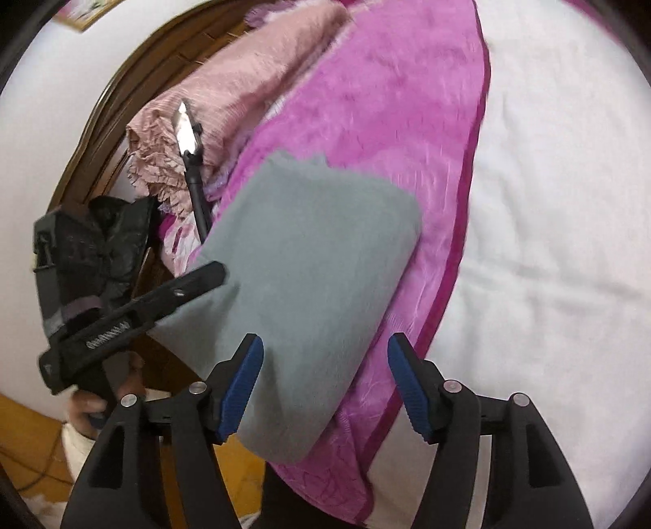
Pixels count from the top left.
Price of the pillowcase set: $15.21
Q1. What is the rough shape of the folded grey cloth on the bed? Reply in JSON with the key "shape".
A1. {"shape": "rectangular"}

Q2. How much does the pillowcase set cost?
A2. The pillowcase set costs $15.21.

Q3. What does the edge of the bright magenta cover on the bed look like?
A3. It has a darker magenta border running along it.

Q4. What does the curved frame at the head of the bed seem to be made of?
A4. Brown wood

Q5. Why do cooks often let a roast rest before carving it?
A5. Resting helps the meat hold on to its juices when it is cut.

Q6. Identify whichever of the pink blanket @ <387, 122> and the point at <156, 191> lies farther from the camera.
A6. The point at <156, 191>

